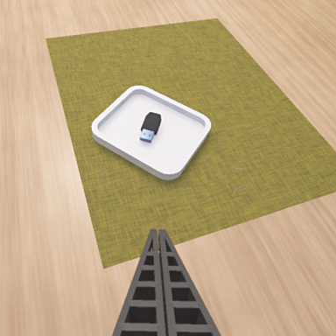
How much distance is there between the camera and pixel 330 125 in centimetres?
32.3

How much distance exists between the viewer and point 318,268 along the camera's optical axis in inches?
8.88

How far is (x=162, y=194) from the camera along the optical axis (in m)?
0.243

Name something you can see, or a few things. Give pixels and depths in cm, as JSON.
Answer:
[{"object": "plug", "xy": [150, 126], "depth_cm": 27.2}, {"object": "tray", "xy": [170, 136], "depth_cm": 27.8}]

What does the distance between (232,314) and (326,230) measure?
114 millimetres

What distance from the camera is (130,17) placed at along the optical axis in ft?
1.323

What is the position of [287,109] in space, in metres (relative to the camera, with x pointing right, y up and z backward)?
(0.138, 0.068, -0.328)

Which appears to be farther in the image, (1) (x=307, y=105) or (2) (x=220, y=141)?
(1) (x=307, y=105)

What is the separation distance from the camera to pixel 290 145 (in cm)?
29.6

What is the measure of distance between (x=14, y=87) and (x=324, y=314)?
0.356 metres

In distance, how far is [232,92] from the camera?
334 mm

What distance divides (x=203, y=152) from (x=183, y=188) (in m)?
0.048

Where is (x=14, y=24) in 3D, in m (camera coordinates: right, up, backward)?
(-0.210, 0.196, -0.359)

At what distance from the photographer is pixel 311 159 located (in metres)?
0.290

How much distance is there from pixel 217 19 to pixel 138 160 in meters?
0.303

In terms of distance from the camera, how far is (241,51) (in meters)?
0.386
